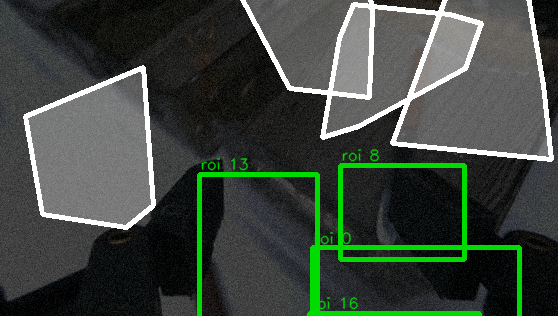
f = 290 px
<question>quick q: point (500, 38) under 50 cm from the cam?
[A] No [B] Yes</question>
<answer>B</answer>
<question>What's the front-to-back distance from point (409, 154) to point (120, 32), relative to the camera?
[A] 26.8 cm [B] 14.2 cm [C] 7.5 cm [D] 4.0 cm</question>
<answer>C</answer>
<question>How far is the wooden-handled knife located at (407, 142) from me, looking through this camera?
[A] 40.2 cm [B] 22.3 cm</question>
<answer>B</answer>
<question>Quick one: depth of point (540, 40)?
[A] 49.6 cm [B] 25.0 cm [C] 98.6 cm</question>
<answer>B</answer>
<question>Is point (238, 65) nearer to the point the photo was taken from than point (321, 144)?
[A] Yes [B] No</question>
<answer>A</answer>
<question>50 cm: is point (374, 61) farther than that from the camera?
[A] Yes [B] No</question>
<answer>B</answer>
